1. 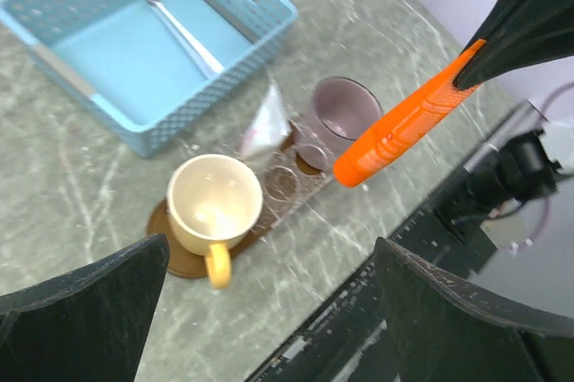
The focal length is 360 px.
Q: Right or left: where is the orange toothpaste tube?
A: right
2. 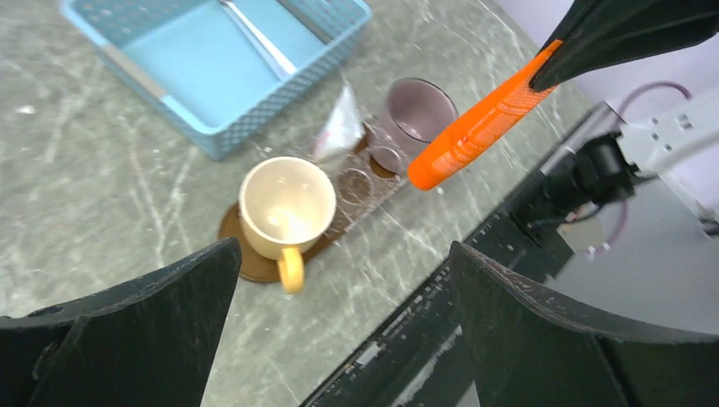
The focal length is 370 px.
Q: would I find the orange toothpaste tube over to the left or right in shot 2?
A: right
